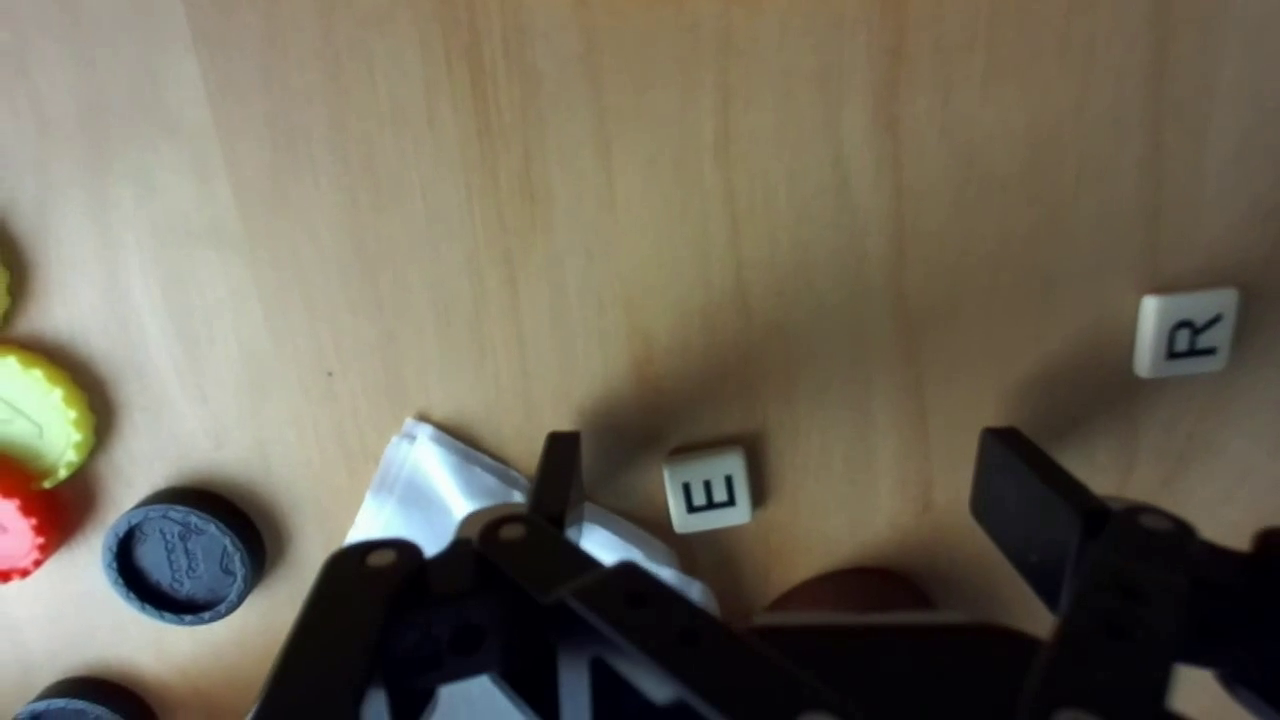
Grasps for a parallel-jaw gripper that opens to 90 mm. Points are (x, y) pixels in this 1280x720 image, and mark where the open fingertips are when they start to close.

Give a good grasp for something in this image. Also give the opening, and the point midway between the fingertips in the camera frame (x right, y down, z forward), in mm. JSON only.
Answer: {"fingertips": [[187, 664], [189, 426]], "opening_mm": 63, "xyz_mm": [-104, 42, 167]}

